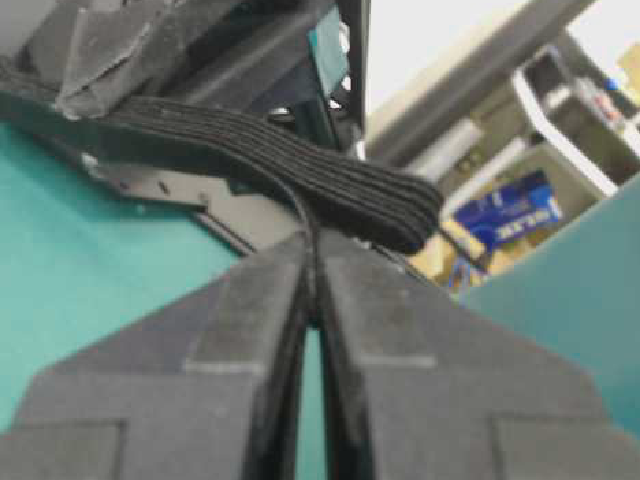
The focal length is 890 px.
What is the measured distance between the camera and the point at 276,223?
667 millimetres

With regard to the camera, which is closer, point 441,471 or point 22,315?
point 441,471

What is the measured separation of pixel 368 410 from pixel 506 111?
1675 mm

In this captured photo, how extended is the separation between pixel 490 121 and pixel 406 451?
1692mm

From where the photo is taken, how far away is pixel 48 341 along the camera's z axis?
0.446 metres

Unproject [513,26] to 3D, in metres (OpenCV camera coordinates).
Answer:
(0.316, -0.351, 1.541)

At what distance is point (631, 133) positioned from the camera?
165.1cm

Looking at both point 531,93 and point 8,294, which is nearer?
point 8,294

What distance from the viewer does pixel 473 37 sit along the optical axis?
1.567 metres

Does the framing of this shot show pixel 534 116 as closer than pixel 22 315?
No

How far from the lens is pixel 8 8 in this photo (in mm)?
568

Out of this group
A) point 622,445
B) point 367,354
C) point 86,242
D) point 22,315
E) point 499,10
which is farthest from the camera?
point 499,10

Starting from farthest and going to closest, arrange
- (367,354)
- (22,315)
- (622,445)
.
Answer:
(22,315) > (367,354) > (622,445)

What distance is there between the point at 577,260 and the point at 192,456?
654 mm

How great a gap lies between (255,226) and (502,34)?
40.22 inches

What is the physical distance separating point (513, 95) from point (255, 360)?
1644mm

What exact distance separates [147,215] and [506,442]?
49.6 cm

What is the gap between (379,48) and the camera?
163.6cm

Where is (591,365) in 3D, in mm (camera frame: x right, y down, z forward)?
(179, 83, 625)

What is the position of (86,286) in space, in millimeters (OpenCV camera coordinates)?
(-122, 24, 488)

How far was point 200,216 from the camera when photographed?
1.956 ft

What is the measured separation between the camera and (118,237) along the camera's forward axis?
0.534 m

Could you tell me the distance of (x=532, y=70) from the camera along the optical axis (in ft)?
5.505
